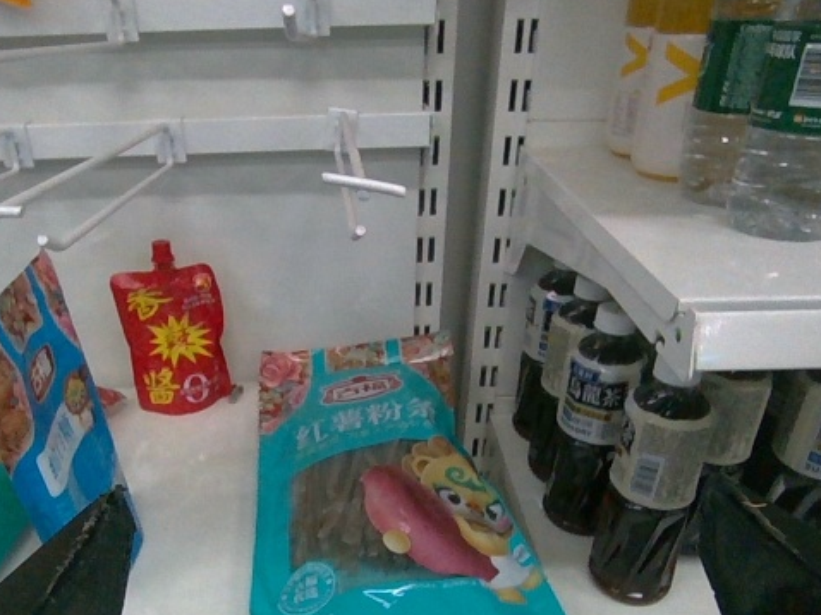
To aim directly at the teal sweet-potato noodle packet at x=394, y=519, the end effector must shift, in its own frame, down.
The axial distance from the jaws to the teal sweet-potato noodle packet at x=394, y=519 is 288 mm.
